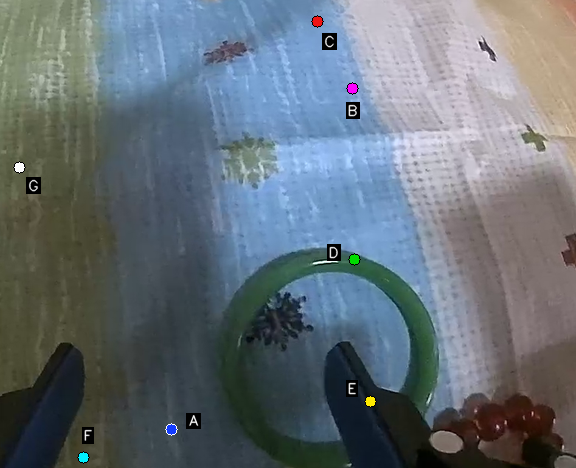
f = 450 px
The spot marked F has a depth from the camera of 12.0 cm.
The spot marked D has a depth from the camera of 16.2 cm.
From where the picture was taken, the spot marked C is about 20.4 cm away.
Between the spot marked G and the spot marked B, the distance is 14.3 cm.
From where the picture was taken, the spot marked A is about 13.0 cm away.
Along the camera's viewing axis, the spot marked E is 9.5 cm out.
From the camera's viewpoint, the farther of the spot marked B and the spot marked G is the spot marked B.
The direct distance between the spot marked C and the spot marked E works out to 17.7 cm.
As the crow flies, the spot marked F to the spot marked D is 11.4 cm.
